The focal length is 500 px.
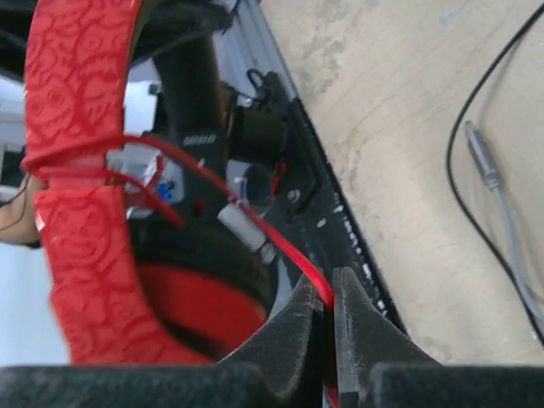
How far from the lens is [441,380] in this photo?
0.032m

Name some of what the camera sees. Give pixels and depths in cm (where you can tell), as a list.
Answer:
- red cable (268, 231)
- red-and-black headset (75, 80): 16.4 cm

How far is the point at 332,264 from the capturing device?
480 mm

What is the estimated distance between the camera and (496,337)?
31.2 centimetres

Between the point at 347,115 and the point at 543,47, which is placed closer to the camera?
the point at 543,47

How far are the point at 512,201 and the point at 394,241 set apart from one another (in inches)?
4.70

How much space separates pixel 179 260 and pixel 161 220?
0.058 feet

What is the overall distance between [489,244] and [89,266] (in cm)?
26.4

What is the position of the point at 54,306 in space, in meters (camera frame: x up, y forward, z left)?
(-0.033, 0.168, 0.070)

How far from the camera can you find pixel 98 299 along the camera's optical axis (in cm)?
16.5

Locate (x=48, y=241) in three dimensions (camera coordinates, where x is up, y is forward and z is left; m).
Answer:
(-0.012, 0.163, 0.069)

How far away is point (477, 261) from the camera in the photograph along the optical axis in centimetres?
33.4

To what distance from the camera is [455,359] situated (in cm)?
34.0

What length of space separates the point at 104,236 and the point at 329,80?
1.368 ft

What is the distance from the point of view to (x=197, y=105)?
0.292 m

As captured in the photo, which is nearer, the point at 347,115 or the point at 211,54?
the point at 211,54

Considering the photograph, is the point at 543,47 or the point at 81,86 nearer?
the point at 81,86

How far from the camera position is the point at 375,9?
47.6 centimetres
